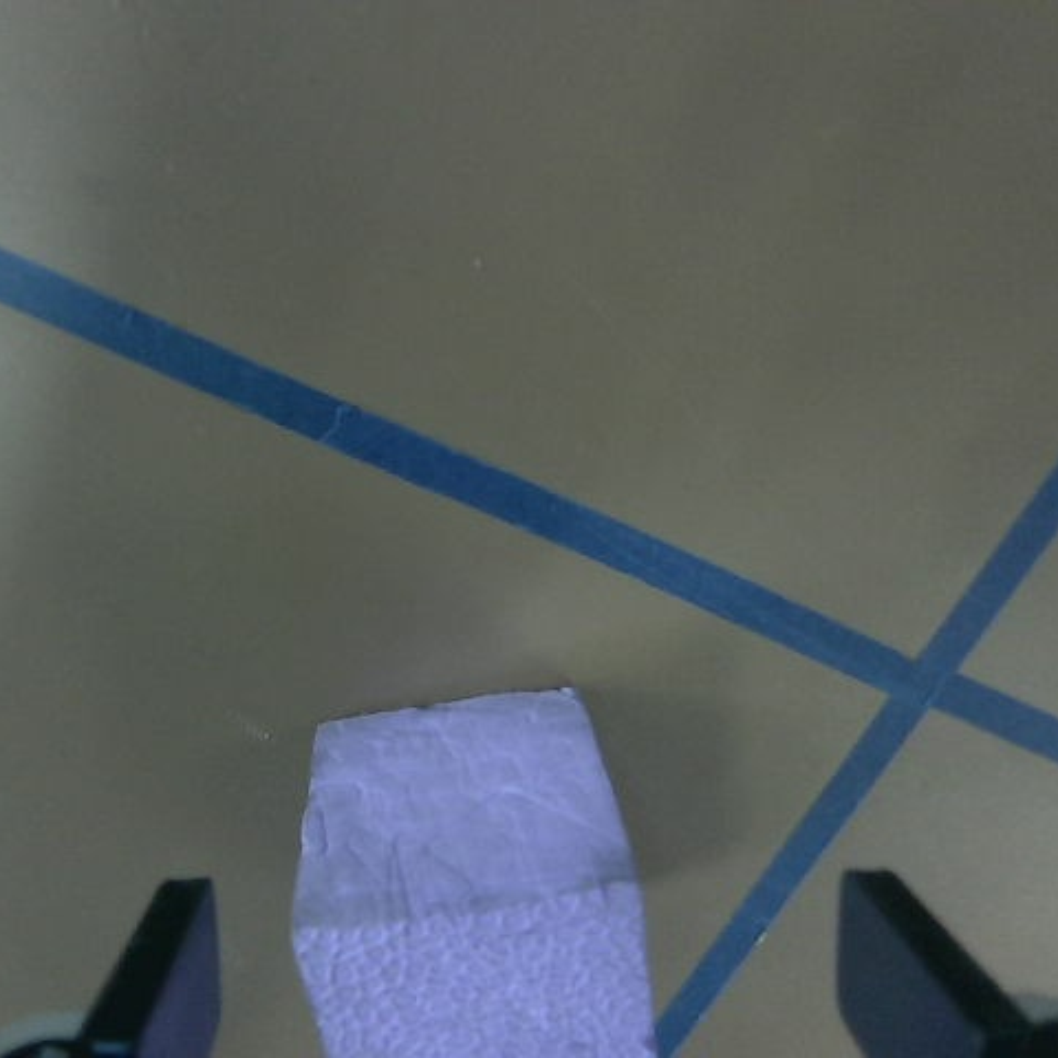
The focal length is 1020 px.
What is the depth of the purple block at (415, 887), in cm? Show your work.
True span: about 5.9 cm
Endpoints: (294, 897), (634, 870)
Span in the image = sqrt((634 - 294)^2 + (897 - 870)^2) = 341 px
Distance from the camera = focal length * true span / span in the image = 1020 * 5.9 / 341 = 17.6 cm
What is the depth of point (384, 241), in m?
0.192
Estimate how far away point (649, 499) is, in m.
0.211
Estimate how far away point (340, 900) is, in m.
0.175
